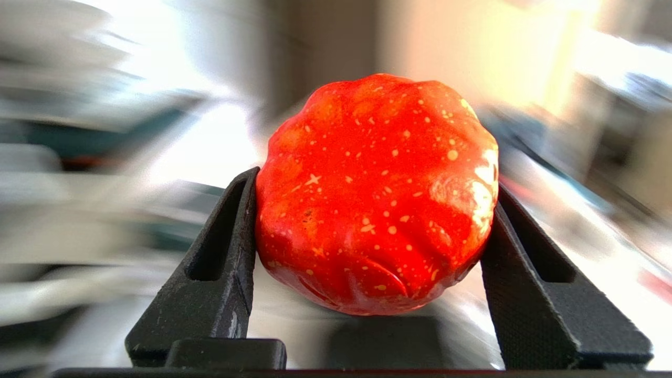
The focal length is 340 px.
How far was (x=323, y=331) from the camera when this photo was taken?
0.588 m

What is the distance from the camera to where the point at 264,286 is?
0.661m

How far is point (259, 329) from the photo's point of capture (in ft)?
1.953
